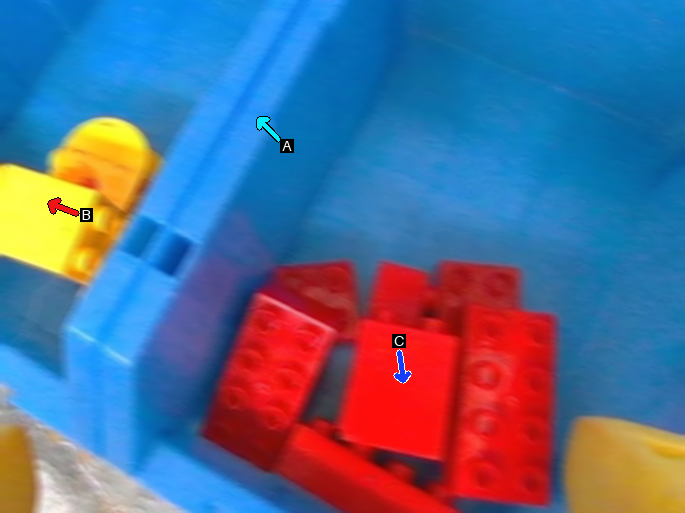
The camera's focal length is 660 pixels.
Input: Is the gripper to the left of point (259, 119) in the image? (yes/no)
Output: No.
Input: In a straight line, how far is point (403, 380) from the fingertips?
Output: Approximately 12.1 cm.
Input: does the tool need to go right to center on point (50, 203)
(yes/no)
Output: No.
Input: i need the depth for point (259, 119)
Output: The camera is 19.0 cm from point (259, 119).
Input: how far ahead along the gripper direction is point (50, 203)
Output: Roughly 14.5 cm ahead of the tips.
